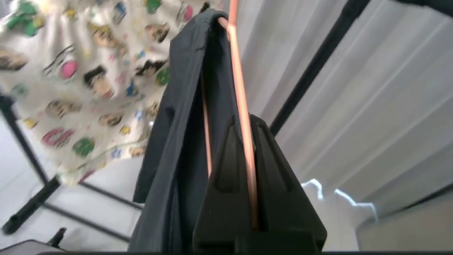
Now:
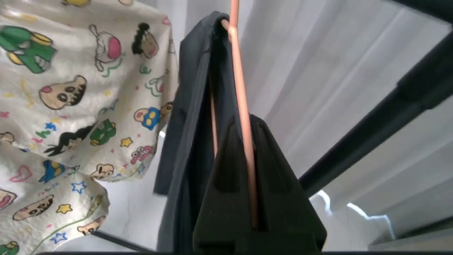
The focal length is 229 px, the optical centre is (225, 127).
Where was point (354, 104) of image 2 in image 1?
[341, 91]
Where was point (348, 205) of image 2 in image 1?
[336, 191]
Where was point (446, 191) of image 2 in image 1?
[421, 175]
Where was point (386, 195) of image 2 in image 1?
[370, 181]
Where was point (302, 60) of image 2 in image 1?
[300, 52]
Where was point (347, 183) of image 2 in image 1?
[336, 168]
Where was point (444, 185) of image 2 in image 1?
[418, 169]
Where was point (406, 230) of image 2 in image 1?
[388, 212]
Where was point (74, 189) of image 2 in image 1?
[137, 111]
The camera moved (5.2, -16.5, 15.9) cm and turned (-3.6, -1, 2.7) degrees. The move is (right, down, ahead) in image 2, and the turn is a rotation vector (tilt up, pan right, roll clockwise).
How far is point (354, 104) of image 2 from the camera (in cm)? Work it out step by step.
Match in image 1: (341, 91)
Lens distortion: small
Corrected for the turn = (341, 91) rotated by (3.6, 1, -2.7) degrees = (345, 70)
Shift in y = 70 - 104 = -34 px
Pixels from centre = 70 - 127 = -57 px
Depth = (focal length * move down - pixels from centre * move ahead) / shift = (229 * (-16.5) - (-57) * 15.9) / (-34) = (-3778.5 - (-906.3)) / (-34) = -2872.2 / (-34) = 84.5 cm
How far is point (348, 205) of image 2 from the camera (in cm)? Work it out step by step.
Match in image 1: (336, 191)
Lens distortion: small
Corrected for the turn = (336, 191) rotated by (3.6, 1, -2.7) degrees = (342, 171)
Shift in y = 171 - 205 = -34 px
Pixels from centre = 171 - 127 = 44 px
Depth = (focal length * move down - pixels from centre * move ahead) / shift = (229 * (-16.5) - 44 * 15.9) / (-34) = (-3778.5 - 699.6) / (-34) = -4478.1 / (-34) = 131.7 cm
